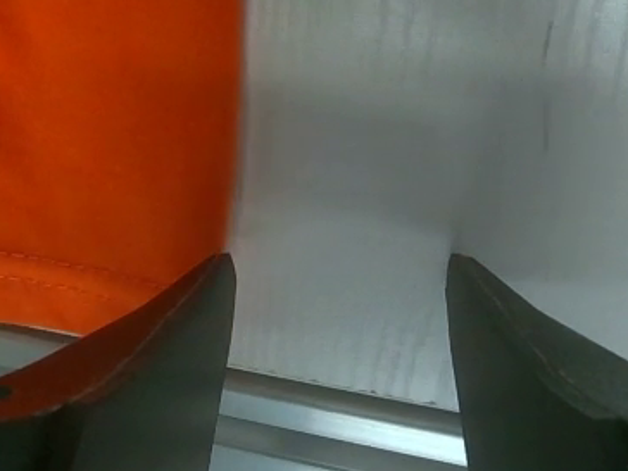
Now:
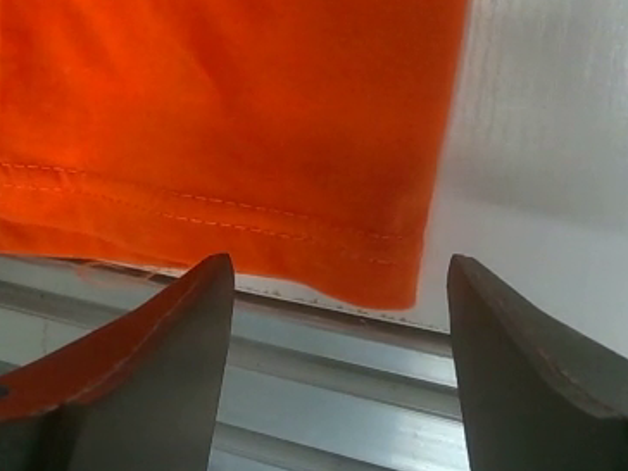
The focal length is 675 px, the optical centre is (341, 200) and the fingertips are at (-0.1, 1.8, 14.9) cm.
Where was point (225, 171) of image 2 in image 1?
out of view
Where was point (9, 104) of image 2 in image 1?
out of view
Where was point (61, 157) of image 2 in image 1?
out of view
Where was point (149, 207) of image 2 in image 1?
out of view
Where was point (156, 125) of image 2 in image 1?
out of view
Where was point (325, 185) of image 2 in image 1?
[100, 234]
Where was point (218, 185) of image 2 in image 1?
out of view
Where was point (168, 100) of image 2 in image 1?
out of view
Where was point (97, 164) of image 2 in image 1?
out of view
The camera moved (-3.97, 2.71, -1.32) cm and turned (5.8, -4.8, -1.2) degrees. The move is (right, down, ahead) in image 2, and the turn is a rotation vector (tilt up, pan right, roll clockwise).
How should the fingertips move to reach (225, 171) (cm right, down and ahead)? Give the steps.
In image 1: out of view, so can't triangulate
Estimated depth: about 18.0 cm
Right of the camera = (x - centre x) * depth / focal length = (225 - 341) * 18.0 / 675 = -3.1 cm
Down from the camera = (y - centre y) * depth / focal length = (171 - 200) * 18.0 / 675 = -0.8 cm
Offset = (right, down, depth) - fingertips = (-3.1, -0.8, 18.0) - (-0.1, 1.8, 14.9) = (-3.0, -2.6, 3.1) cm
Between the fingers? no
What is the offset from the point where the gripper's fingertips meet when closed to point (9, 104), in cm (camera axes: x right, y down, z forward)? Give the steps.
In image 1: out of view, so can't triangulate
Estimated depth: about 19.4 cm
Right of the camera = (x - centre x) * depth / focal length = (9 - 341) * 19.4 / 675 = -9.5 cm
Down from the camera = (y - centre y) * depth / focal length = (104 - 200) * 19.4 / 675 = -2.8 cm
Offset = (right, down, depth) - fingertips = (-9.5, -2.8, 19.4) - (-0.1, 1.8, 14.9) = (-9.4, -4.6, 4.5) cm
Between the fingers? no
